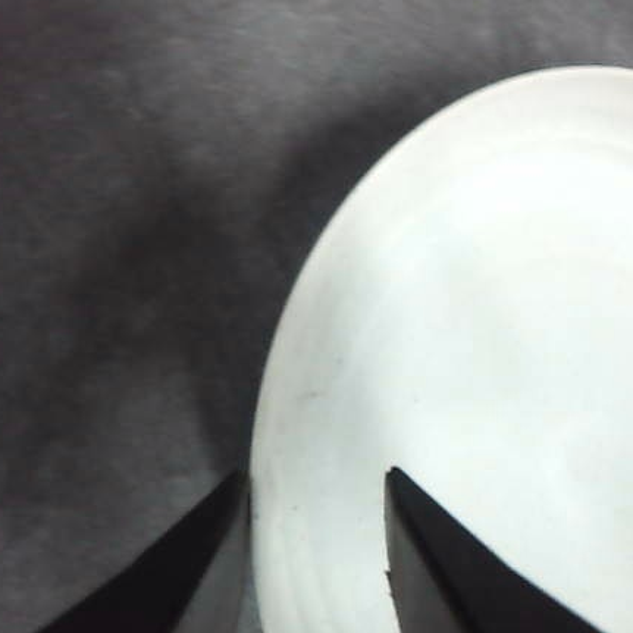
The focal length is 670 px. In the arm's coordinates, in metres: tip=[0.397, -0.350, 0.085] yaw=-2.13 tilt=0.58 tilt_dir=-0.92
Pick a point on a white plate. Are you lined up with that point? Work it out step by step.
White plate: at (529, 359)
Where the gripper would land: (302, 485)
Gap right in the picture ≈ 0.067 m
Gap up in the picture ≈ 0.031 m
Picture right, in the arm's axes = (cos(yaw), sin(yaw)) = (cos(-2.13), sin(-2.13)) = (-0.531, -0.848)
Picture up, in the arm's axes = (-sin(yaw), cos(yaw)) = (0.848, -0.531)
Move = gap right × picture right + gap up × picture up = 0.067 × (-0.531, -0.848) + 0.031 × (0.848, -0.531) = (-0.009, -0.073) m
Goal = tip + move = (0.397, -0.350) + (-0.009, -0.073) = (0.388, -0.423) m
Length of the move = √((-0.009)² + (-0.073)²) = 0.074 m
Lined up (within 0.02 m)? 0.074 ≥ 0.02, so no
